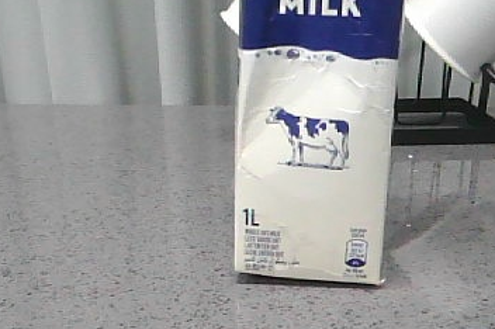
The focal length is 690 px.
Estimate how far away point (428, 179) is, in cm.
51.2
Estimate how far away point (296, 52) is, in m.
0.305
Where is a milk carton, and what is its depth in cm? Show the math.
Position in the image: (322, 20)
Endpoints: (236, 112), (391, 122)
Size in pixels = √((391 − 236)² + (122 − 112)²) = 155 px
Real size ≈ 7.1 cm
Depth = focal length × real size ÷ size in pixels = 690 × 7.1 ÷ 155 = 31.6 cm
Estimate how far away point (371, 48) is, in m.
0.299
